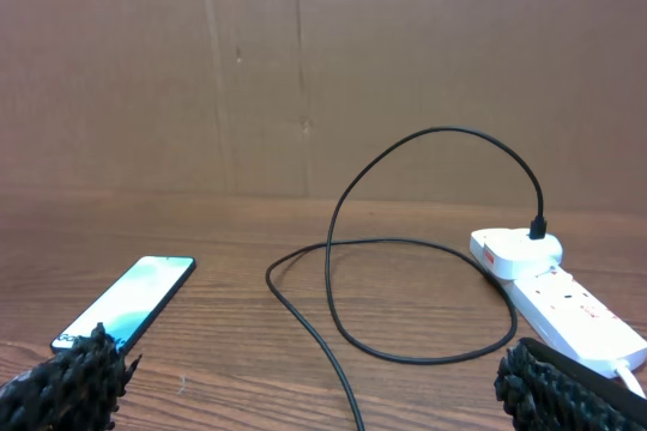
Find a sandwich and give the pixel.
Can't see any sandwich.
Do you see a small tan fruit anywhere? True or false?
False.
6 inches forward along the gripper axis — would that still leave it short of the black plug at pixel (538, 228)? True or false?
True.
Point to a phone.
(128, 303)
